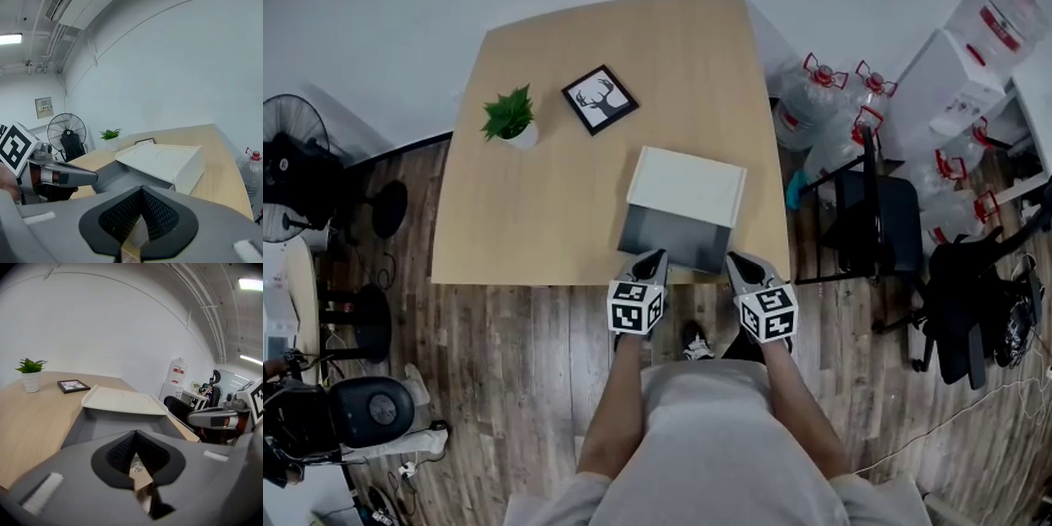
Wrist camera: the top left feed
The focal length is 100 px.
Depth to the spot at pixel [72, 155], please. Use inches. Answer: approx. 86.3 inches
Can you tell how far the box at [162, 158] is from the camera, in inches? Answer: approx. 9.2 inches
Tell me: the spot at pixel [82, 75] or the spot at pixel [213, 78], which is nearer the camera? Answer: the spot at pixel [213, 78]
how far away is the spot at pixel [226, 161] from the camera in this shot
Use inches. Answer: approx. 8.2 inches
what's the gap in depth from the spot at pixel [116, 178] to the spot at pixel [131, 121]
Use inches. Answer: approx. 38.6 inches
